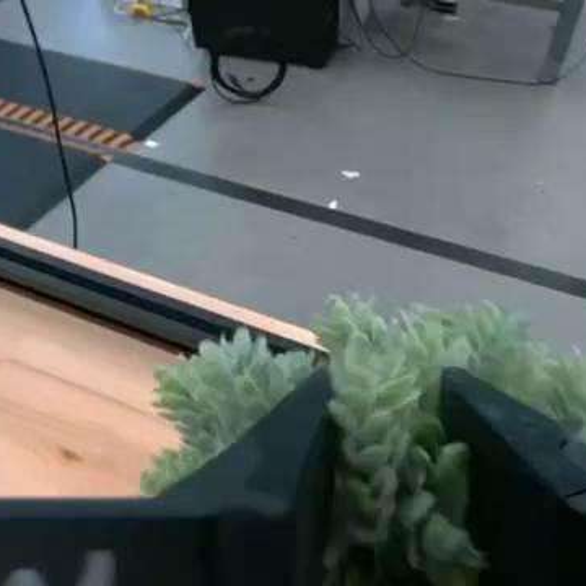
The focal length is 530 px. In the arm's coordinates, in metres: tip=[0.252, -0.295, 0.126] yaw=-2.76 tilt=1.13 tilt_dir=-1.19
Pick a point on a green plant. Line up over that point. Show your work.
Green plant: at (389, 399)
Spot straight below the gripper: (396, 385)
Error right in the image ~ -0.002 m
Error up in the image ~ -0.008 m
Image right, in the arm's axes = (cos(yaw), sin(yaw)) = (cos(-2.76), sin(-2.76)) = (-0.928, -0.372)
Image up, in the arm's axes = (-sin(yaw), cos(yaw)) = (0.372, -0.928)
Move = error right * image right + error up * image up = -0.002 * (-0.928, -0.372) + (-0.008) * (0.372, -0.928) = (-0.001, 0.008) m
Goal = tip + move = (0.252, -0.295) + (-0.001, 0.008) = (0.251, -0.287) m
Length of the move = sqrt((-0.001)**2 + 0.008**2) = 0.008 m
Lined up already (within 0.02 m)? 0.008 < 0.02, so yes
